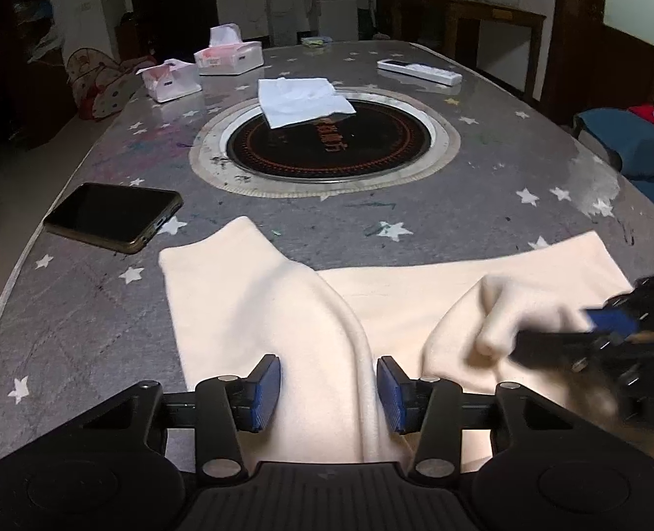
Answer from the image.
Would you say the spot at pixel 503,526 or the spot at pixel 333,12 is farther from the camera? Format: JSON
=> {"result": "spot at pixel 333,12"}
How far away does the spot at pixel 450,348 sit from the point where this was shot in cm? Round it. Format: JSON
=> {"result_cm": 17}
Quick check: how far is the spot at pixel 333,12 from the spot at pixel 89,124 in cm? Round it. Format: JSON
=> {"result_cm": 292}
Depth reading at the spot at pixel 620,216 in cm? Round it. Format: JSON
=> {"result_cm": 28}
